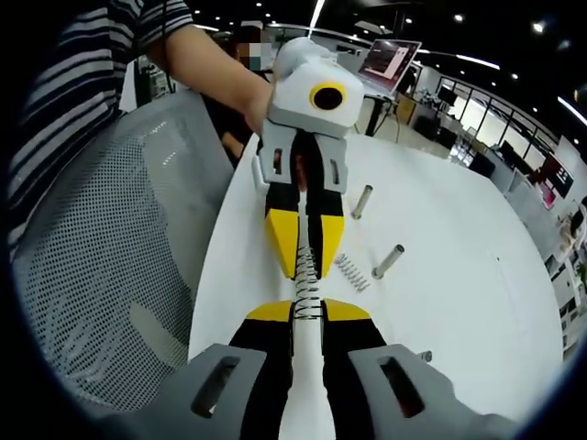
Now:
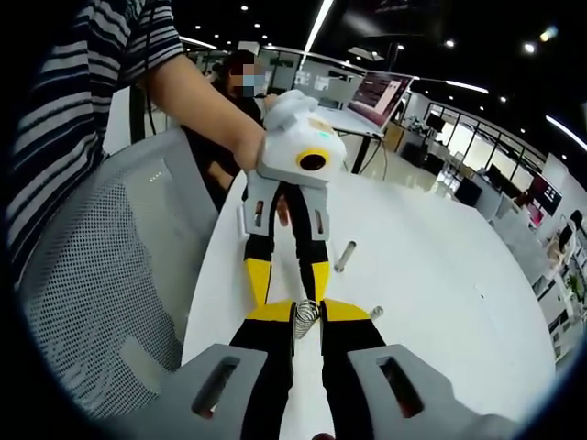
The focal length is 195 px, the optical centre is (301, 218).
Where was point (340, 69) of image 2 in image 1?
[348, 43]
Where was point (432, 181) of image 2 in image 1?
[445, 154]
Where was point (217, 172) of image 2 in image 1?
[230, 142]
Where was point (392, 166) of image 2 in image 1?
[404, 136]
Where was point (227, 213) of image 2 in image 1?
[242, 170]
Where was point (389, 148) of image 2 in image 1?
[401, 120]
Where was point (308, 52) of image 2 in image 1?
[314, 28]
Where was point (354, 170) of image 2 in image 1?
[367, 133]
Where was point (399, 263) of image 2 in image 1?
[416, 218]
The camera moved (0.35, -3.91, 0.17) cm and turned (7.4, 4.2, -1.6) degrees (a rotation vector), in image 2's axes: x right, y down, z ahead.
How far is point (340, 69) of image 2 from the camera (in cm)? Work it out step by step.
In image 1: (348, 43)
Lens distortion: too large to triangulate
Depth by eye ≈ 383.5 cm
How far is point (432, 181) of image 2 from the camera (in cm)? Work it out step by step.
In image 1: (445, 154)
Lens distortion: too large to triangulate
Depth by eye ≈ 362.4 cm
